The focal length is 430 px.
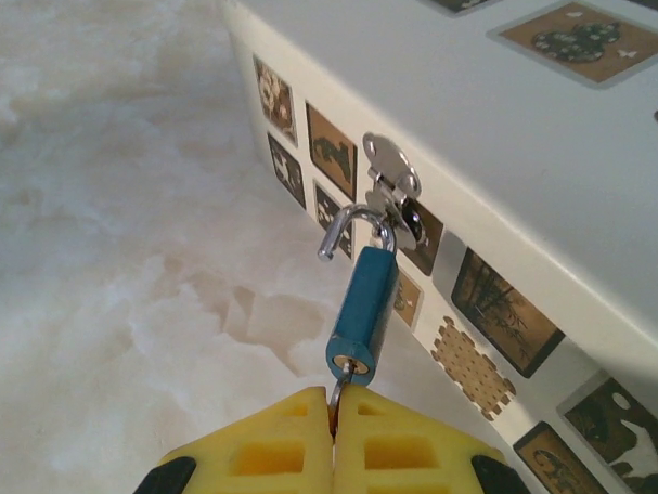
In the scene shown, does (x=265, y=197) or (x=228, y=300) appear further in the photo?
(x=265, y=197)

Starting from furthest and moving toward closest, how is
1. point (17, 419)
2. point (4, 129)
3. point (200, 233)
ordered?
point (4, 129) > point (200, 233) > point (17, 419)

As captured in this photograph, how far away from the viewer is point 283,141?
0.17 metres

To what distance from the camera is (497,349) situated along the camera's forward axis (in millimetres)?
113

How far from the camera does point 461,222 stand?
0.10 m

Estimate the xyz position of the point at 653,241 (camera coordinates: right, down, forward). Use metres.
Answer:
(0.057, -0.001, 0.074)

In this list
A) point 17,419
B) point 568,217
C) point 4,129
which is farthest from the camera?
point 4,129

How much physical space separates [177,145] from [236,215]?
0.219ft

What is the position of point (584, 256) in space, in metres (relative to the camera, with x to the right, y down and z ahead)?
(0.044, 0.002, 0.073)

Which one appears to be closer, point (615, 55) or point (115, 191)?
point (615, 55)

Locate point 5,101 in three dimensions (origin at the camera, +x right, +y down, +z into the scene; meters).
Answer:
(-0.205, -0.093, 0.267)

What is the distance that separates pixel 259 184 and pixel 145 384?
104 millimetres

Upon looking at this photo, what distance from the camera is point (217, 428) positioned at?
138mm

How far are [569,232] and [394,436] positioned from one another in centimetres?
4.8

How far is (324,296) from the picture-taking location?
168mm

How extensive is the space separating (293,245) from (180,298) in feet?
0.17

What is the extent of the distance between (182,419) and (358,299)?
0.09 meters

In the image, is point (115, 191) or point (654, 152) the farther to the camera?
point (115, 191)

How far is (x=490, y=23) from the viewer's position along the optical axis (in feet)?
0.41

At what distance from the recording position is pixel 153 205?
8.03 inches

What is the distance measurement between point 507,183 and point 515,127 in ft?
0.06

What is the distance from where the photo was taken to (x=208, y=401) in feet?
0.47

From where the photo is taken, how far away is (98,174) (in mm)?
219
